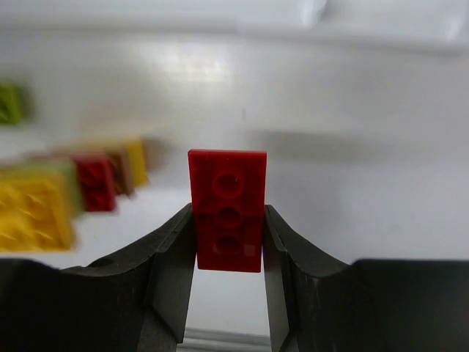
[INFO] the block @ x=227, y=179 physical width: 3 cm
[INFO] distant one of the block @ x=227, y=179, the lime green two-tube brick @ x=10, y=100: the lime green two-tube brick
